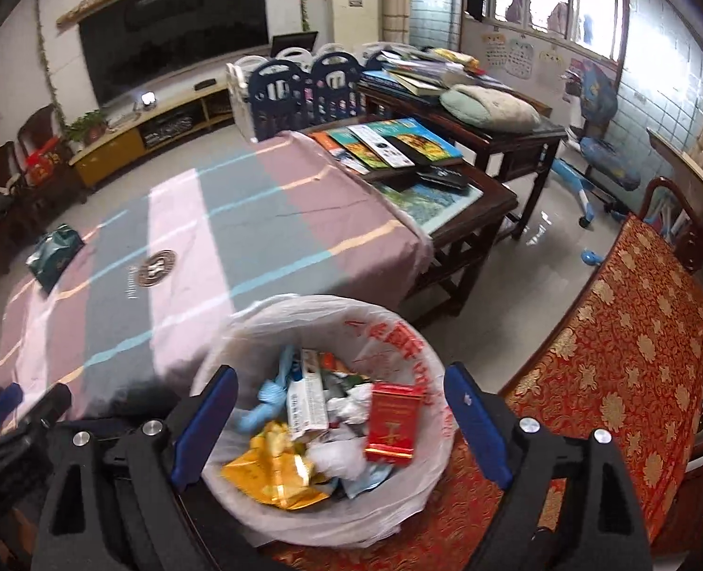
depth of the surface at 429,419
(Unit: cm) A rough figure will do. 29cm or so.
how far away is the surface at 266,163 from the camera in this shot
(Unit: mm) 601mm, roughly.
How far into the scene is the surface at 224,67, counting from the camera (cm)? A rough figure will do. I'd say 192cm.
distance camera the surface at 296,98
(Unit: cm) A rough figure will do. It's about 146cm away.
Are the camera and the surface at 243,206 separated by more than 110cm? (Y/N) N
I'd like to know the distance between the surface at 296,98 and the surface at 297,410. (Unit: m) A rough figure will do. About 1.73m apart.
